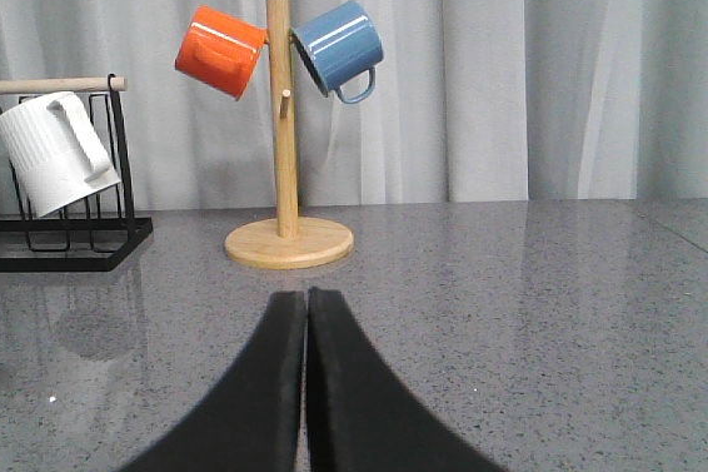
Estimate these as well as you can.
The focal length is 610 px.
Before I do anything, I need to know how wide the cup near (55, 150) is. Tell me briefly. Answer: 77 millimeters, roughly.
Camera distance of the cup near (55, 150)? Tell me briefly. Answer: Somewhere near 563 millimeters.
